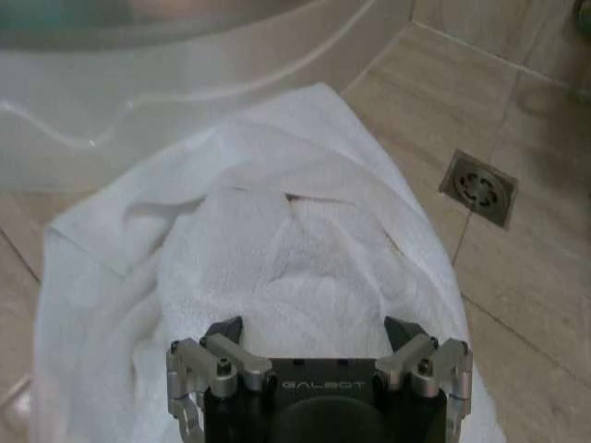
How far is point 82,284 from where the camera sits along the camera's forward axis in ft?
1.03

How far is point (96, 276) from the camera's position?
31.7cm

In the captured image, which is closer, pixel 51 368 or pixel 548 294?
pixel 51 368

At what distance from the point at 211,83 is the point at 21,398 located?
0.31 m

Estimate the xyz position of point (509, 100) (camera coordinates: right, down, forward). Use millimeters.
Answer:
(433, -195, 611)

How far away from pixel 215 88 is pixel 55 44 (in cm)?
16.4

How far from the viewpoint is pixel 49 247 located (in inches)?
13.64

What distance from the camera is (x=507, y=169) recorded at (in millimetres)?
506

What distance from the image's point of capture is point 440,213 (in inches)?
17.66

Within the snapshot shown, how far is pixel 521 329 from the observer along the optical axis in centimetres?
36.1

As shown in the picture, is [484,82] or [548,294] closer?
[548,294]

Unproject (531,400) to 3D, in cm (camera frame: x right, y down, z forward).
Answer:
(25.2, 14.0, 32.1)

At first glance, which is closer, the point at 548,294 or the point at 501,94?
the point at 548,294

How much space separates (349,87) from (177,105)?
0.35 m

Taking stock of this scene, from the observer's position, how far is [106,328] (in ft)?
0.90

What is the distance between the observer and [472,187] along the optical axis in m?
0.48

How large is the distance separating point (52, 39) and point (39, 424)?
278 millimetres

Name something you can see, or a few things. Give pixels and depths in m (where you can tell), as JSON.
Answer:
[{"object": "floor drain", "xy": [480, 185], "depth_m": 0.486}, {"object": "towel", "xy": [259, 268]}]
